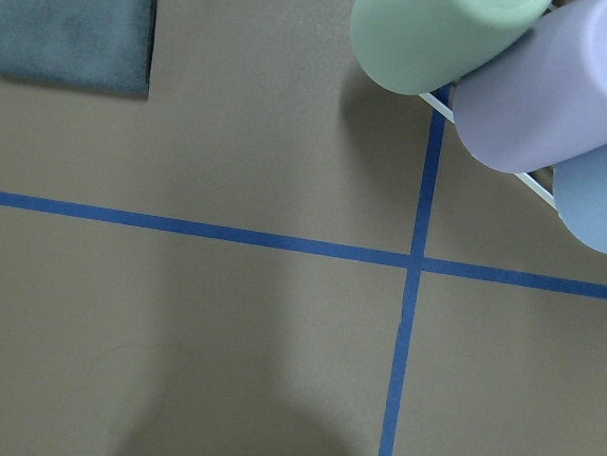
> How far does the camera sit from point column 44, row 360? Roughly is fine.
About 15 in.
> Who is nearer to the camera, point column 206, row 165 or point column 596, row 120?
Closer: point column 596, row 120
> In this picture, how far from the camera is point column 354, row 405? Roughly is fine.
Approximately 14 in.
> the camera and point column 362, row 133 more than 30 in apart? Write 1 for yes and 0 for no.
0
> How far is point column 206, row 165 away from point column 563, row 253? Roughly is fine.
I get 11 in.
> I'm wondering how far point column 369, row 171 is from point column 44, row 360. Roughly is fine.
I'd say 11 in.
